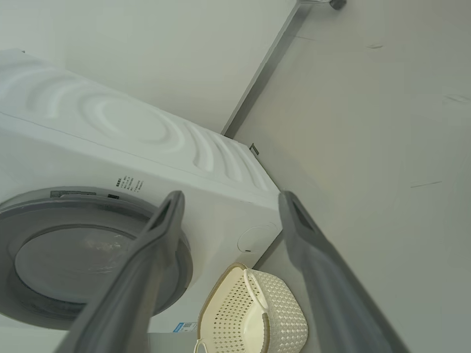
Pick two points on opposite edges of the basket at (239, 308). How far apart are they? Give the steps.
Actual size ≈ 26.3 cm
Edge pixels: (202, 308), (300, 308)
Apparent size = 300 − 202 = 98 px
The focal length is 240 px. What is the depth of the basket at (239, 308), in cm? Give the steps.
Depth = focal length × actual size / apparent size = 240 × 26.3 / 98 = 64.4 cm
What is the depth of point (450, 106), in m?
0.435
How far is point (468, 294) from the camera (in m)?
0.325
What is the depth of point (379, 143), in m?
0.544
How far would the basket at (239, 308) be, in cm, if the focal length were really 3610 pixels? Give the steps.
Depth = focal length × actual size / apparent size = 3610 × 26.3 / 98 = 968.8 cm
